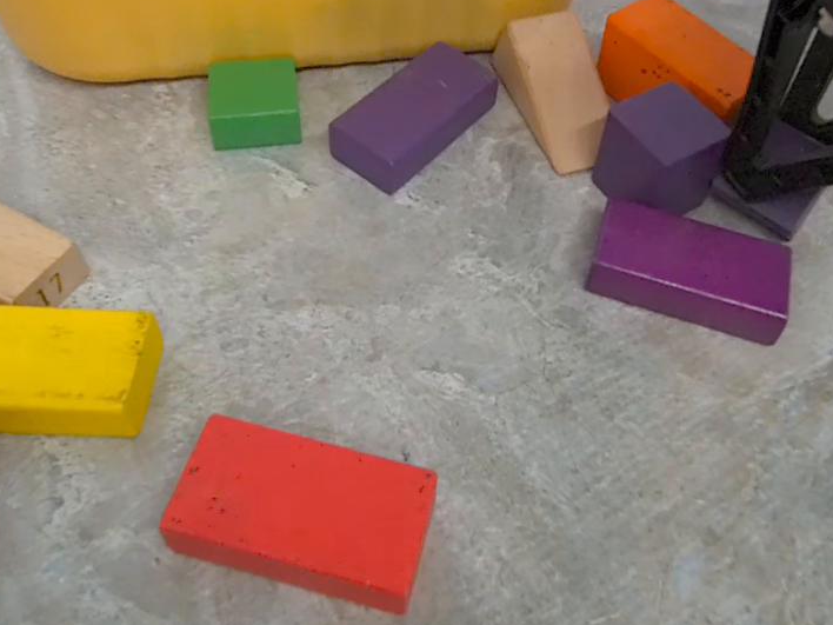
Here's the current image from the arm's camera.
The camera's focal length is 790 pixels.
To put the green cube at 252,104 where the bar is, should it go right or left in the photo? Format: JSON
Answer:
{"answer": "right"}
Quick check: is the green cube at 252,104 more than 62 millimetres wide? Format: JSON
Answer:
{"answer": false}
